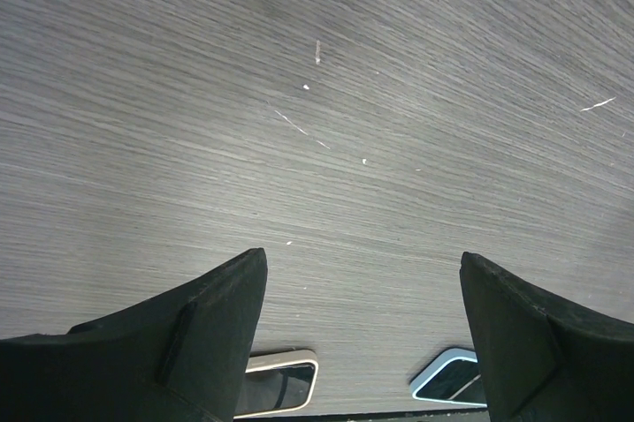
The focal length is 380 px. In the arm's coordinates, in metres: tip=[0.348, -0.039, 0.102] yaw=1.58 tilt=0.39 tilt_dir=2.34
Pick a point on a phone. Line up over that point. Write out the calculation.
Phone: pixel (281, 373)
Going straight down, the gripper lands at: (319, 159)
Gap right in the image ≈ -0.045 m
Gap up in the image ≈ -0.188 m
Image right, in the arm's axes = (cos(yaw), sin(yaw)) = (cos(1.58), sin(1.58)) = (-0.009, 1.000)
Image up, in the arm's axes = (-sin(yaw), cos(yaw)) = (-1.000, -0.009)
Move = gap right × image right + gap up × image up = -0.045 × (-0.009, 1.000) + (-0.188) × (-1.000, -0.009) = (0.188, -0.043) m
Goal = tip + move = (0.348, -0.039) + (0.188, -0.043) = (0.536, -0.082) m
Length of the move = √(0.188² + (-0.043)²) = 0.193 m
Lined up before the move (within 0.02 m)? 0.193 ≥ 0.02, so no
